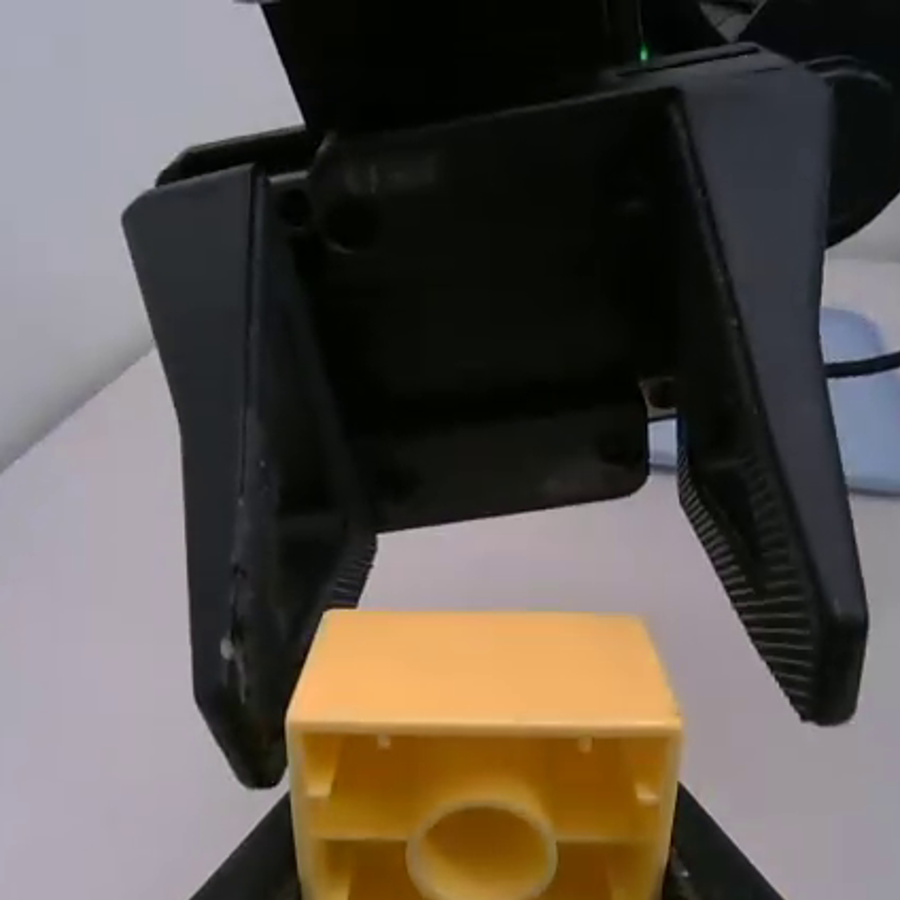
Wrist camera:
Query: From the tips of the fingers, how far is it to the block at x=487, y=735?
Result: Approximately 3 centimetres.
